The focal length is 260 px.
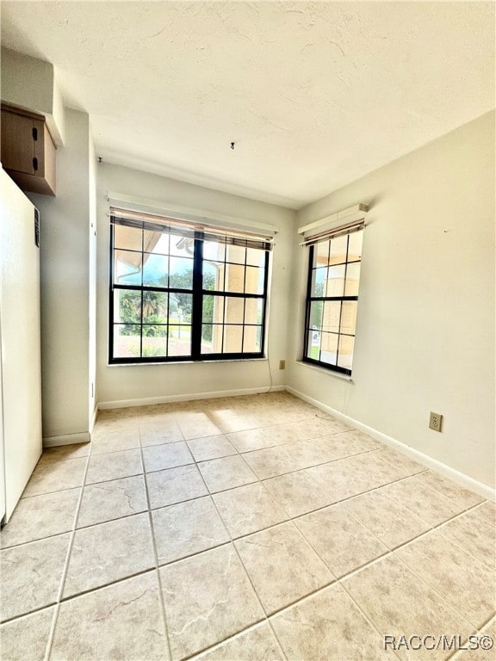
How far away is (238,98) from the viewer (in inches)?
65.5

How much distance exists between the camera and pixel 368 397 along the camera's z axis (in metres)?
2.43

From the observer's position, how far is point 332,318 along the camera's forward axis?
2.98 metres

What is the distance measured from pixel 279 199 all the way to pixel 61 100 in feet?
7.10

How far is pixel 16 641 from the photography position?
84 centimetres

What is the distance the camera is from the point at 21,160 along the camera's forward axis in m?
1.56

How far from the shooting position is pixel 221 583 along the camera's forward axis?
1051 millimetres

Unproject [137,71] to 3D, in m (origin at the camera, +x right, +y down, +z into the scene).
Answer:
(-0.64, -1.50, 1.50)

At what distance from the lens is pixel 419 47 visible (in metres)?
1.28

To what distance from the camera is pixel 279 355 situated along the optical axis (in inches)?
140

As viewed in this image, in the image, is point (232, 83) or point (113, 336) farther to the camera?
point (113, 336)

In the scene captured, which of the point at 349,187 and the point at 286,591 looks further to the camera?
the point at 349,187

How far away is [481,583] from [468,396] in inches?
40.1

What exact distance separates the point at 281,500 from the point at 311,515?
7.2 inches

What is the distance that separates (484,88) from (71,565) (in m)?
3.17

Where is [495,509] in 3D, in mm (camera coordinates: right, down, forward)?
(1467, 1064, 1548)

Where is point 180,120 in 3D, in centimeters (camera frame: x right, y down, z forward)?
(-49, -151, 187)

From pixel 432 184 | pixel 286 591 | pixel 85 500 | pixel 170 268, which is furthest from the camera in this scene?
pixel 170 268

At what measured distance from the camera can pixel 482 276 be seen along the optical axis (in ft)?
5.53

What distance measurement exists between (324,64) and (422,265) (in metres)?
1.46

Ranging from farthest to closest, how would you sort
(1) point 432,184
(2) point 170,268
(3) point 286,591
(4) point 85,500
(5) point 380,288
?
(2) point 170,268 > (5) point 380,288 > (1) point 432,184 > (4) point 85,500 > (3) point 286,591

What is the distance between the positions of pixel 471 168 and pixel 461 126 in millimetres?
310
